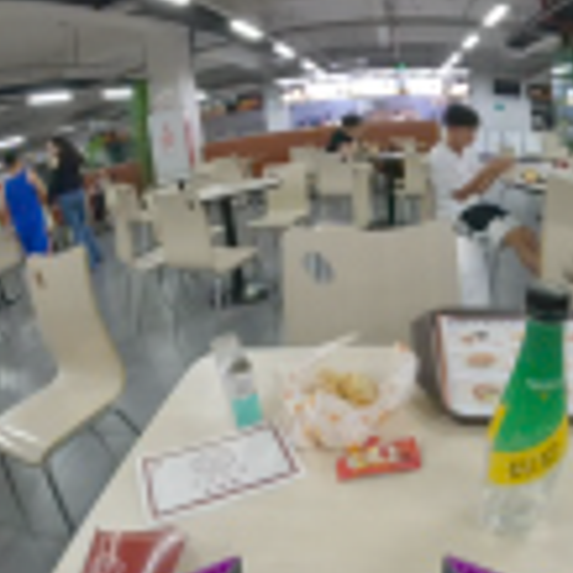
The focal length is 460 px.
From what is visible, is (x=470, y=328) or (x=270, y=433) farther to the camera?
(x=470, y=328)

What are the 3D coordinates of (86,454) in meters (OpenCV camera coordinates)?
(-0.852, 0.647, 1.693)

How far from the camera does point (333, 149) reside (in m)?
4.318

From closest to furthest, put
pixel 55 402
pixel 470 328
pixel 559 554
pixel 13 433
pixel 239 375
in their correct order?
pixel 559 554
pixel 239 375
pixel 470 328
pixel 13 433
pixel 55 402

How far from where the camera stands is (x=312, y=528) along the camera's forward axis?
1.166 ft

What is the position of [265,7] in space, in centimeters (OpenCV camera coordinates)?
(-41.4, -397.6, 552.0)

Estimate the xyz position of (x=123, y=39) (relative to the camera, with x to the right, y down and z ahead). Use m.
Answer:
(-2.458, -3.803, 5.715)

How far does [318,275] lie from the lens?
882 mm

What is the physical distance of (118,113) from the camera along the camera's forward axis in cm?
731.6

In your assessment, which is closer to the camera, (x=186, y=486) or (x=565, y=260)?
(x=186, y=486)

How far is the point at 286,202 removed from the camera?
3.299m

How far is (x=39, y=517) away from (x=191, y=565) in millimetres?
1451

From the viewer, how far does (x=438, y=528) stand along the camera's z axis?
1.079ft

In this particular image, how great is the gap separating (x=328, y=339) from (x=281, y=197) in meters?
2.532

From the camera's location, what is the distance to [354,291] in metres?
0.868

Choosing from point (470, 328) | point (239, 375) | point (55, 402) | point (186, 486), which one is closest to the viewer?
point (186, 486)

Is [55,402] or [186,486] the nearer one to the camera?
[186,486]

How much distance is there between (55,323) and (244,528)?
47.11 inches

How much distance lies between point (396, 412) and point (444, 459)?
94 mm

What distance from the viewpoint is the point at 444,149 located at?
244.9 centimetres

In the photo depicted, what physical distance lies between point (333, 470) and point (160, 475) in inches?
7.40

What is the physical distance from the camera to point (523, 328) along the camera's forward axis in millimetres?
633

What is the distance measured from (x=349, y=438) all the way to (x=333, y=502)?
0.073 metres
